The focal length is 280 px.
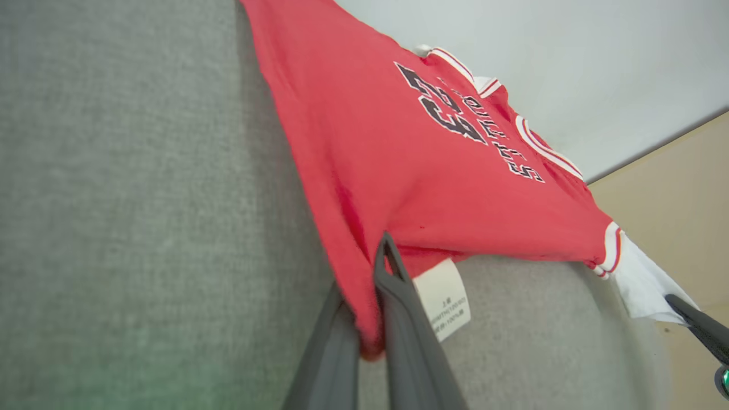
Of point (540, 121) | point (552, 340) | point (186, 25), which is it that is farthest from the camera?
point (540, 121)

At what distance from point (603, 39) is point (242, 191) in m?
0.77

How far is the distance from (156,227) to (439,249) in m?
0.11

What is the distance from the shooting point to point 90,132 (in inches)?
3.18

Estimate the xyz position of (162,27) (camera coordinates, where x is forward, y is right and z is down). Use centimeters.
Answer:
(11.2, -8.3, -7.1)

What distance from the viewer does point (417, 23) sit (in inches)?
18.37

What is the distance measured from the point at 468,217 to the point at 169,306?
129 millimetres

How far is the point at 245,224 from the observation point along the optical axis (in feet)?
0.30

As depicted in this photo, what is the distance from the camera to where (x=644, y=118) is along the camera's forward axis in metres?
0.83

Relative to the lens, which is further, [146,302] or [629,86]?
[629,86]

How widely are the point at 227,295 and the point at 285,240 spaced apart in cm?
2.4

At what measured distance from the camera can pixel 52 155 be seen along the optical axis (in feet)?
0.24

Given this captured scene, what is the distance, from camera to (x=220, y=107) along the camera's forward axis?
0.356 ft

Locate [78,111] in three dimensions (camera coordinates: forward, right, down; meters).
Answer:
(0.081, -0.087, -0.027)

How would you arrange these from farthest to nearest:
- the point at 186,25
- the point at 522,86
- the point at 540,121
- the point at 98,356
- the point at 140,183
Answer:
1. the point at 540,121
2. the point at 522,86
3. the point at 186,25
4. the point at 140,183
5. the point at 98,356

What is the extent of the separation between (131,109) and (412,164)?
11.2cm

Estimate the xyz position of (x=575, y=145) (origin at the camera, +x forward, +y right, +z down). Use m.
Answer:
(0.901, 0.701, -0.176)

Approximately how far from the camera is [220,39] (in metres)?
0.13

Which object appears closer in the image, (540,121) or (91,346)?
(91,346)

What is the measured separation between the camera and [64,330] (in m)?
0.06

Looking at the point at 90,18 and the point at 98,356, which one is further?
the point at 90,18

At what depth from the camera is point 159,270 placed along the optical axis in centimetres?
7.5
